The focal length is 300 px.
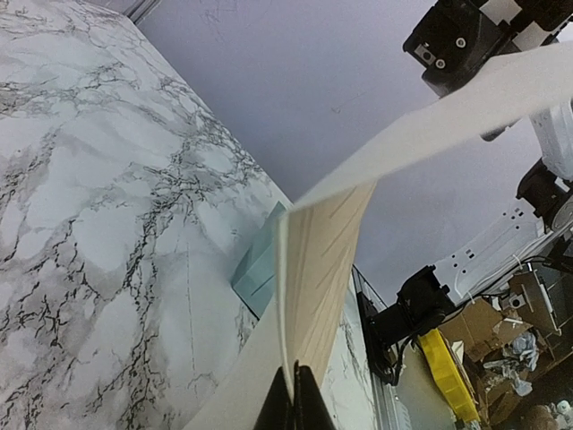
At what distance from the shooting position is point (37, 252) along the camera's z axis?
0.118 metres

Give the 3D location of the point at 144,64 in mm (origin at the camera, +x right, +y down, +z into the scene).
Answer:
(-221, -234, 376)

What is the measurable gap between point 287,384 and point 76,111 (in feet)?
0.849

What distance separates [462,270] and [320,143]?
0.345 m

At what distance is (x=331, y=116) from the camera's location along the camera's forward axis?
55.6cm

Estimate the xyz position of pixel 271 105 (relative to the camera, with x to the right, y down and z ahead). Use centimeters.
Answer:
(-3.9, -22.1, 55.0)

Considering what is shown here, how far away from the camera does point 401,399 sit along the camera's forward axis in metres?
0.407

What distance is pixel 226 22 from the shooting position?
501 mm

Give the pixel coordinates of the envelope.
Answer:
(260, 263)

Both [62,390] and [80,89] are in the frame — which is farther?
[80,89]

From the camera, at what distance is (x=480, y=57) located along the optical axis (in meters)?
0.140

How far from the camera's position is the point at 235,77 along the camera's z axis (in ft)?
1.756

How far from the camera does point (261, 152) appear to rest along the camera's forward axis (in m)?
0.576

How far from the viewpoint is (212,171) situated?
1.185 feet

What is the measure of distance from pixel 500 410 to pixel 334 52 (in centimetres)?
383.5

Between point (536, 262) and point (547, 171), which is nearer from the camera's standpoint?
point (547, 171)

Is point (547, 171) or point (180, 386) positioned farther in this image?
point (547, 171)

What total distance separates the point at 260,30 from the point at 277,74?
3.85 inches
